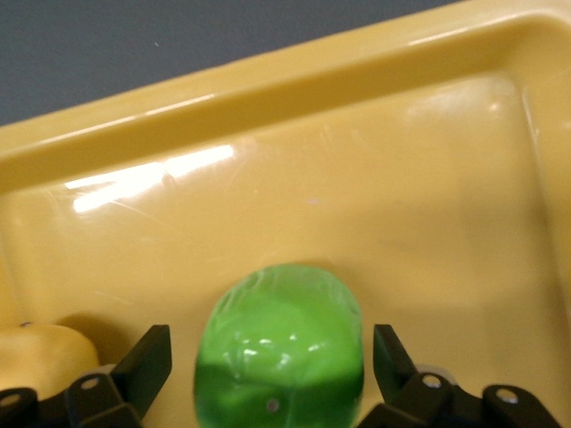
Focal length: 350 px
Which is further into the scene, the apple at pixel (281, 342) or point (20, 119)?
point (20, 119)
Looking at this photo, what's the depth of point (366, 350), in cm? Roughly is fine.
roughly 18 cm
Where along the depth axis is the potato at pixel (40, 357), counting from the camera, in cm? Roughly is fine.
roughly 14 cm
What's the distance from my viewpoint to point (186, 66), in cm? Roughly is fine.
roughly 17 cm
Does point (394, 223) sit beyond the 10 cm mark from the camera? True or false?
true
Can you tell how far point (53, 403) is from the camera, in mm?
roughly 106 mm
